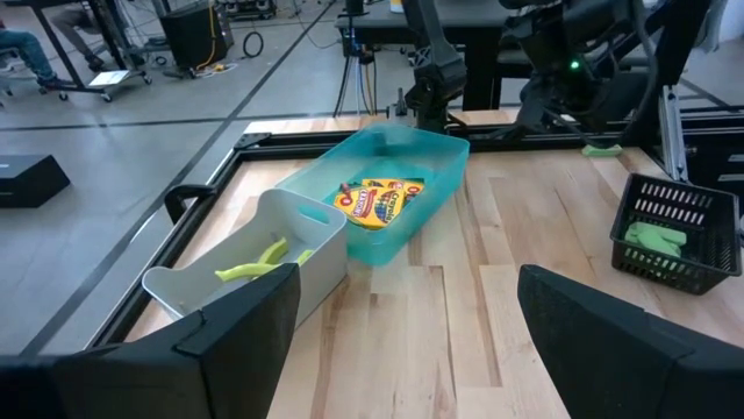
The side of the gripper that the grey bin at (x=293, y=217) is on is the left.
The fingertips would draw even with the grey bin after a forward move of 37.2 cm.
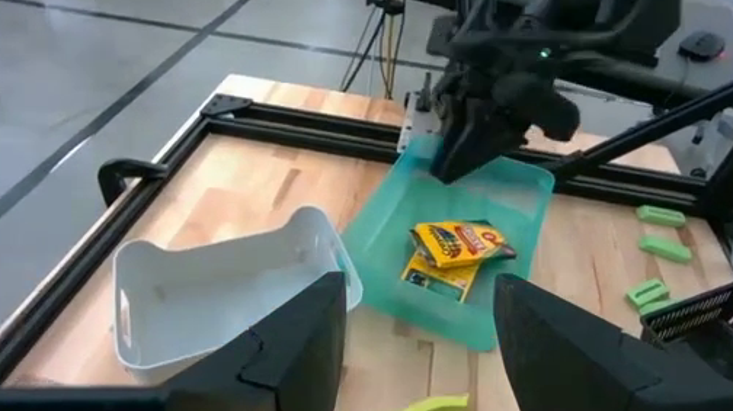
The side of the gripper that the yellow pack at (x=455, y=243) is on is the right.
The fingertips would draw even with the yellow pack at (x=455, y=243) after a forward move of 38.7 cm.
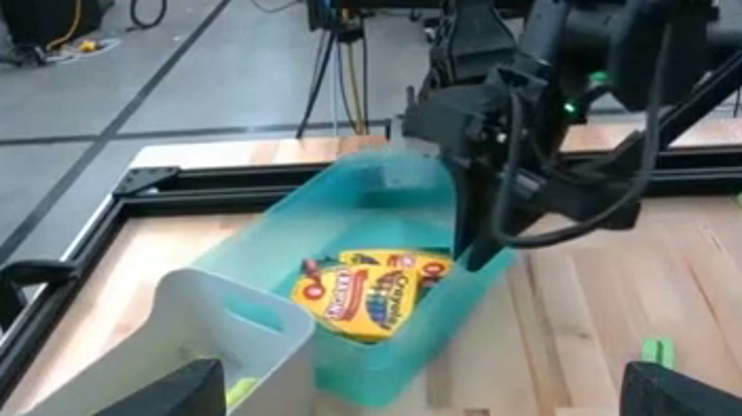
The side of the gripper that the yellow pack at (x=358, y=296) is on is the left.
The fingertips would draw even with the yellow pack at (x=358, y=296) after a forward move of 39.8 cm.
